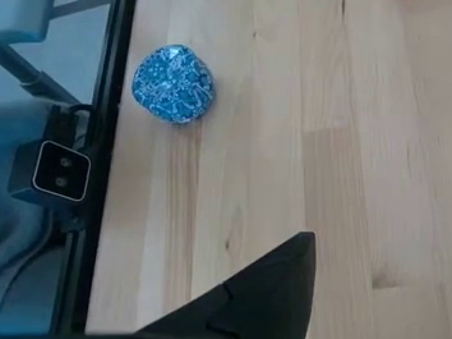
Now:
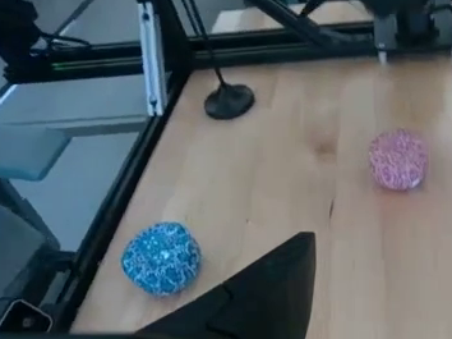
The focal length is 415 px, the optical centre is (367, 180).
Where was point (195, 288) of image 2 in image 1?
[216, 111]
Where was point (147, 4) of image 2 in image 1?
out of view
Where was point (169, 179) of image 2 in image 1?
[163, 7]
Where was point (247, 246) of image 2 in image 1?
[258, 61]
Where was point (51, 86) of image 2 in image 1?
out of view
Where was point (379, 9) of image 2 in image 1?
out of view
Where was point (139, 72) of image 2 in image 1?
out of view
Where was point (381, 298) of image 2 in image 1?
[409, 91]
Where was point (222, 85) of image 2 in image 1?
out of view
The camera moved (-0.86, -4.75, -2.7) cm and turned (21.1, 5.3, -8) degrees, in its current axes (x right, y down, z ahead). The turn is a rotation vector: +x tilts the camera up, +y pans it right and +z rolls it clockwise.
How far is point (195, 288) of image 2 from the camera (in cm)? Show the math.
In image 1: (216, 111)
Lens distortion: small
With the camera's turn undone = (216, 111) rotated by (-21.1, -5.3, 8) degrees = (172, 241)
Parallax in y = 241 - 288 = -47 px
Pixels from centre = 241 - 180 = 61 px
Depth = (focal length * move down - pixels from centre * move ahead) / parallax = (415 * (-4.75) - 61 * (-2.7)) / (-47) = (-1971.25 - (-164.7)) / (-47) = -1806.55 / (-47) = 38.4 cm
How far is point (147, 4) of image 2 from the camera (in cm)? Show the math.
In image 1: out of view, so can't triangulate
Depth ≈ 55.9 cm
